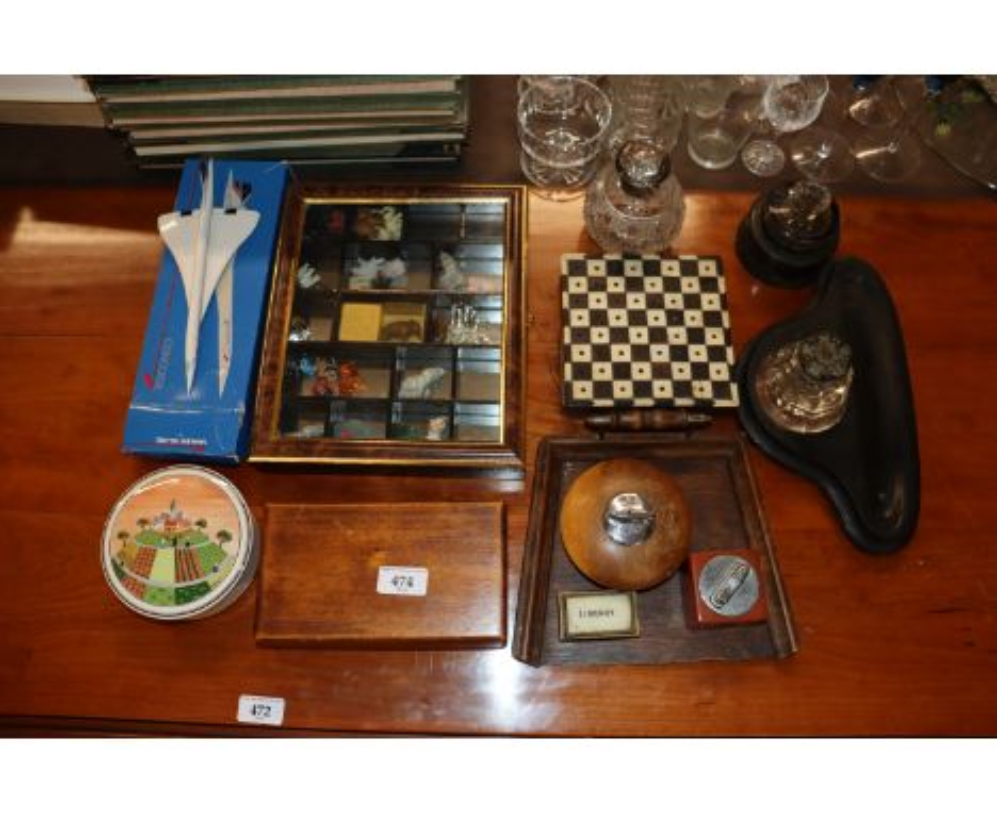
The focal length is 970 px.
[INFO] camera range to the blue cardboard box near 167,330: 742 mm
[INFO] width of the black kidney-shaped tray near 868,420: 128 mm
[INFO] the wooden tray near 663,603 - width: 183 mm
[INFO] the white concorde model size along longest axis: 183 mm
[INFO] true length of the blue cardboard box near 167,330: 226 mm
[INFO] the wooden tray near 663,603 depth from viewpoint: 705 mm
